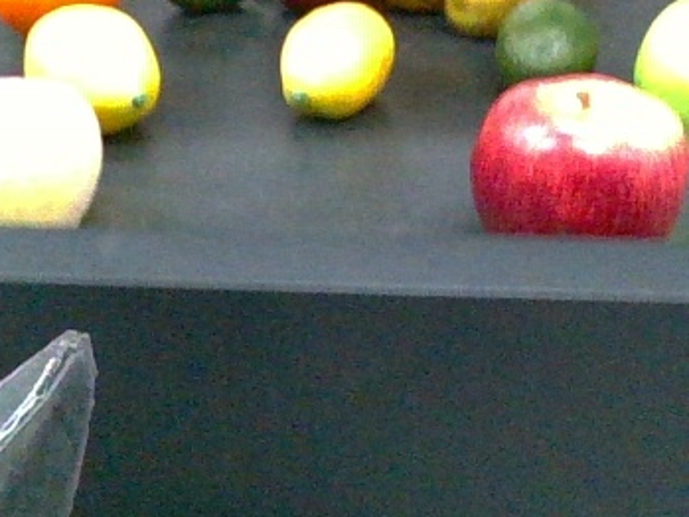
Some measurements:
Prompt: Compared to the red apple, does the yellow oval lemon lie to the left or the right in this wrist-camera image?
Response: left

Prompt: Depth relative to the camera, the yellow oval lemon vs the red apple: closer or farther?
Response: farther

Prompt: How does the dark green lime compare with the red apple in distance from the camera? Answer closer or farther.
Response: farther

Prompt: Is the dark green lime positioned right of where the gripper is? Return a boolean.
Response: true

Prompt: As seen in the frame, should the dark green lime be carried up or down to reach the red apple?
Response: down

